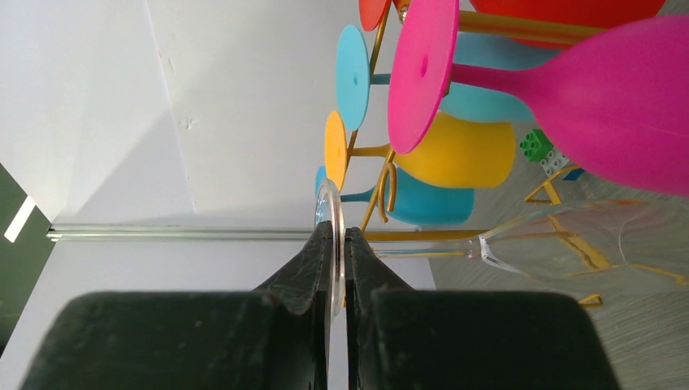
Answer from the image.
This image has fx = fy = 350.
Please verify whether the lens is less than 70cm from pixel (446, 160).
yes
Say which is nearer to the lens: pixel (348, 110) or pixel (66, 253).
Between pixel (348, 110) and pixel (66, 253), the one closer to the camera is pixel (348, 110).
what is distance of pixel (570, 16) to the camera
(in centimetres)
Measured from the camera, pixel (570, 16) is 21cm away.
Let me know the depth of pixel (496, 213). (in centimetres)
The picture puts pixel (496, 213) at a depth of 64cm.
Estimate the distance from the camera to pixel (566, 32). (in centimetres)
The z-distance from the camera to pixel (566, 32) is 20cm.
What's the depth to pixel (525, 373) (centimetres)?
Seen from the camera, pixel (525, 373) lies at a depth of 3cm.
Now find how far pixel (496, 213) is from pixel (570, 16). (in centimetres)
Straight-line distance, pixel (570, 16) to pixel (496, 213): 48cm.
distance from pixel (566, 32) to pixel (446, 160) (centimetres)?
Straight-line distance, pixel (566, 32) to pixel (446, 160): 14cm.
